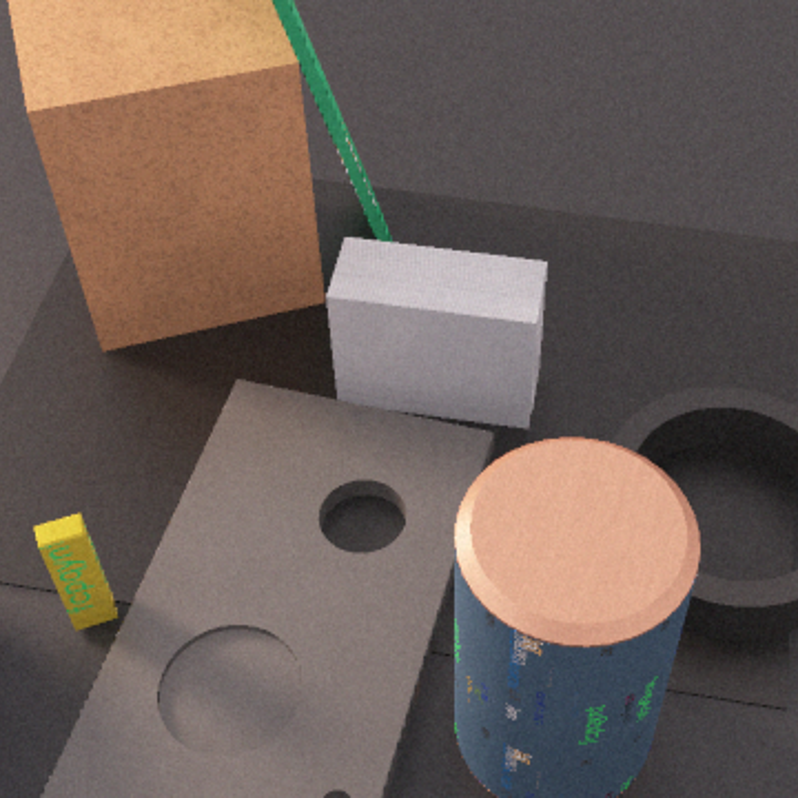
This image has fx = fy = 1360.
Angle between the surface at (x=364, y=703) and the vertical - 90°
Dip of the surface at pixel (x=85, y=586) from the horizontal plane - 90°
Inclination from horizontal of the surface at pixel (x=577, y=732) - 90°
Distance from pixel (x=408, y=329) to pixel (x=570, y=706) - 18 centimeters
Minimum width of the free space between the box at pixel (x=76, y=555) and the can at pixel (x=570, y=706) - 12 centimeters
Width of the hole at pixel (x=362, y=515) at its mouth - 3 centimeters
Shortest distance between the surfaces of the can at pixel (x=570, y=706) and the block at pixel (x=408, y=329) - 9 centimeters
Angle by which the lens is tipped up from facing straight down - 38°
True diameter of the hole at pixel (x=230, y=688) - 5 centimeters
